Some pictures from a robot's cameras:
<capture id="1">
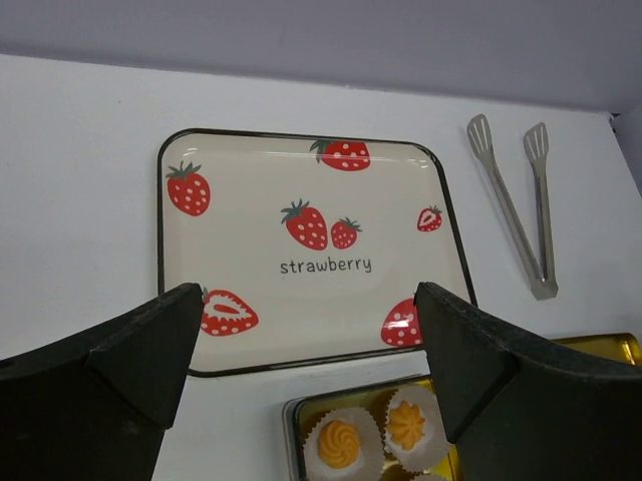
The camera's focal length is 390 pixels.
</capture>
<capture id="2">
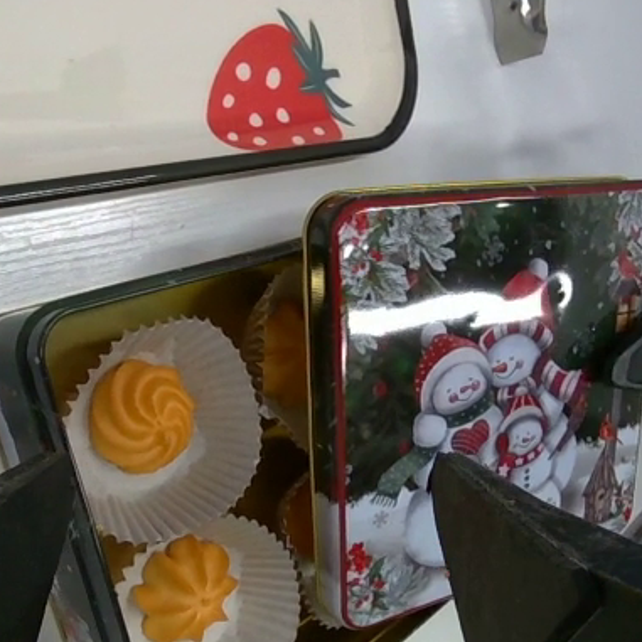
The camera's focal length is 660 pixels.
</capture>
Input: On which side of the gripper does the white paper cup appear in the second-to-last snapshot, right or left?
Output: right
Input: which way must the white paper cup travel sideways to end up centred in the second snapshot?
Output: right
